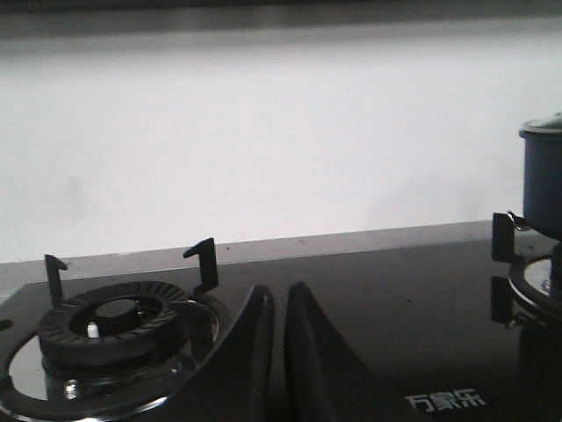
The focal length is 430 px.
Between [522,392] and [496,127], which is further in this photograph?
[496,127]

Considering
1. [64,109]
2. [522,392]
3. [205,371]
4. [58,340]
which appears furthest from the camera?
[64,109]

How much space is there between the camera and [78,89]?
1.769ft

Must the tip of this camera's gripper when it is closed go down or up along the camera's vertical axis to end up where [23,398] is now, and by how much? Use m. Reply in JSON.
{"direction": "down", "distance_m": 0.101}

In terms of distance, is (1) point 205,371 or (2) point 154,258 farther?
(2) point 154,258

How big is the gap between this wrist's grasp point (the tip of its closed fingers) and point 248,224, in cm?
48.9

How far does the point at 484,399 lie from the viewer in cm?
27.0

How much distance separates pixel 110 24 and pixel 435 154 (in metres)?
0.46

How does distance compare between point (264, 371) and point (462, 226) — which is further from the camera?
point (462, 226)

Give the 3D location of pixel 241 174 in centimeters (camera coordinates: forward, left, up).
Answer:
(58.5, 5.5, 2.5)

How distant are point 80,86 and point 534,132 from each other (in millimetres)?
495

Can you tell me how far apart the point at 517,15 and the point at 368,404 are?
661mm

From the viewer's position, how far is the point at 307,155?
589 millimetres

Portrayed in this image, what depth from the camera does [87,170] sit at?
1.846 ft

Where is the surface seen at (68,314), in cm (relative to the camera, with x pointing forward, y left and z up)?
(35.5, 17.3, -9.8)

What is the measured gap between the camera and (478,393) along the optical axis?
0.28 m

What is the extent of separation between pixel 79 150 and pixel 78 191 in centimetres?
5.3

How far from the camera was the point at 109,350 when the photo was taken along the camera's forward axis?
0.30 meters

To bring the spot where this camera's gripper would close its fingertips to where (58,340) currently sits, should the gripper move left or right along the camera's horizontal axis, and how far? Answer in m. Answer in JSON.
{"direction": "left", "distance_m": 0.158}

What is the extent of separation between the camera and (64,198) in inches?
22.36

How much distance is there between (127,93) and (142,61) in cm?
4.4

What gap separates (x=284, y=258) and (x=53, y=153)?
0.32 metres

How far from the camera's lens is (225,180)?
1.918 feet

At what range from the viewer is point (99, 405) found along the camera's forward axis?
27.3cm

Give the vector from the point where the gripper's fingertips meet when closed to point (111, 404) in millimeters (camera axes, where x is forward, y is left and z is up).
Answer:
(157, 106, -99)

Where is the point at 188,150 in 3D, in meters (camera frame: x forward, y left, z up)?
(0.570, 0.123, 0.056)

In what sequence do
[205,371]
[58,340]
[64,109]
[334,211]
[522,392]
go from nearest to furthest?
[205,371] → [522,392] → [58,340] → [64,109] → [334,211]
